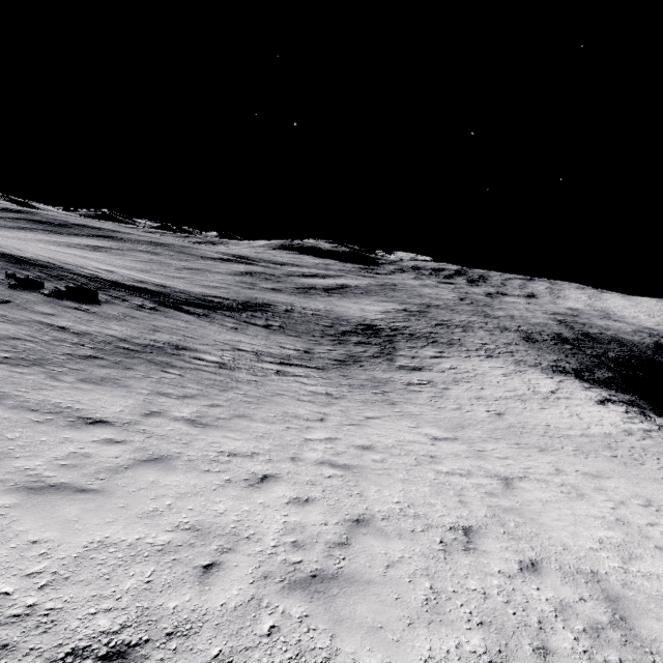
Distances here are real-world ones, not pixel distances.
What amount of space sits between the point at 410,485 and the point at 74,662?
6829 mm

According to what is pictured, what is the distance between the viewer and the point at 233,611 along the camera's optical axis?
364cm

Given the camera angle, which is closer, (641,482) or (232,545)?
(232,545)

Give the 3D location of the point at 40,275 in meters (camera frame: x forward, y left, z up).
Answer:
(22.09, 19.37, 3.76)

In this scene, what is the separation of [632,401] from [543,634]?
3257cm

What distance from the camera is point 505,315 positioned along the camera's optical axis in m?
62.5

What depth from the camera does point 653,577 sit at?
19.8ft

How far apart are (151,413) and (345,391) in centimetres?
1109

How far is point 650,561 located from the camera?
6543mm

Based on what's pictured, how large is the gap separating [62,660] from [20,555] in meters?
1.50

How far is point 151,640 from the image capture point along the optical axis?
3.14 meters

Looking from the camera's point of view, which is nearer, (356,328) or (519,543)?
(519,543)

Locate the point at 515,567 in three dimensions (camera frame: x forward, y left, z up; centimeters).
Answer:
(561, -311, -399)

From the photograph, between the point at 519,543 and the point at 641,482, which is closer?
the point at 519,543

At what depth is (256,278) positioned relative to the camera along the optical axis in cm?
6438

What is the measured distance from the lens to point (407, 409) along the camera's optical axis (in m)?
16.8

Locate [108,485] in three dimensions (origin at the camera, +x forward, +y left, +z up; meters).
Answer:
(5.37, 3.62, -2.49)

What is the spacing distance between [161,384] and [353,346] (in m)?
21.0

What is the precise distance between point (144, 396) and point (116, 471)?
15.6ft

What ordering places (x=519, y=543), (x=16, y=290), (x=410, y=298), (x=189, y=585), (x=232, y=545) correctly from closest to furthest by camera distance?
1. (x=189, y=585)
2. (x=232, y=545)
3. (x=519, y=543)
4. (x=16, y=290)
5. (x=410, y=298)

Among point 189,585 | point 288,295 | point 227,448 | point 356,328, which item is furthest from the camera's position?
point 288,295

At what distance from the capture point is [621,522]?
812 centimetres

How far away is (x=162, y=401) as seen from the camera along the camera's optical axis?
400 inches
